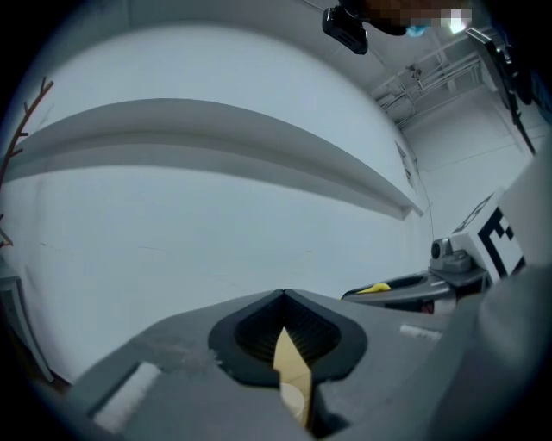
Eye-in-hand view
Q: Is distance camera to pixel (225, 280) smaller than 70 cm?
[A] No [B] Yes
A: B
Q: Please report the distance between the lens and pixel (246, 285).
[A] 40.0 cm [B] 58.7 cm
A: A
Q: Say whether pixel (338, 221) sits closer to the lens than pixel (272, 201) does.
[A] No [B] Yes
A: A
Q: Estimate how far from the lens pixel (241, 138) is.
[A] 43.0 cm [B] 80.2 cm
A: A
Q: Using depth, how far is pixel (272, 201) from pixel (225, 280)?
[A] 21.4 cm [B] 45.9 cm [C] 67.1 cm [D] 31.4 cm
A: D
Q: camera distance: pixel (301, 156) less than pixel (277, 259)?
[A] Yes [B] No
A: B
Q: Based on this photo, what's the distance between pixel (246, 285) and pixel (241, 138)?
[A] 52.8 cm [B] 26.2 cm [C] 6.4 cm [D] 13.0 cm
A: A
